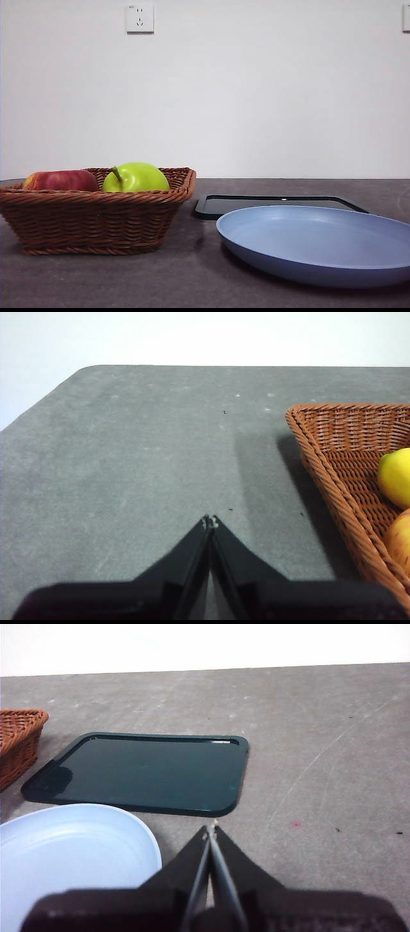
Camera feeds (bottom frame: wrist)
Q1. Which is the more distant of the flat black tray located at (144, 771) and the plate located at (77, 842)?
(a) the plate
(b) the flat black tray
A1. (b)

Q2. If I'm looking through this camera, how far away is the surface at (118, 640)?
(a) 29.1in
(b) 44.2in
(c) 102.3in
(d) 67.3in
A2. (a)

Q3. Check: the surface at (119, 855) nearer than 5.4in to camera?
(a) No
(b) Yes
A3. (a)

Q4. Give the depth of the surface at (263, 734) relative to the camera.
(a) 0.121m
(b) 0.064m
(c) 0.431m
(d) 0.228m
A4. (c)

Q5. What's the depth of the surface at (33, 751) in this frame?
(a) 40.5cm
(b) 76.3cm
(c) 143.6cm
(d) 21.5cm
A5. (a)

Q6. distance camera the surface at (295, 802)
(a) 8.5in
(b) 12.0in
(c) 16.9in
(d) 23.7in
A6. (b)

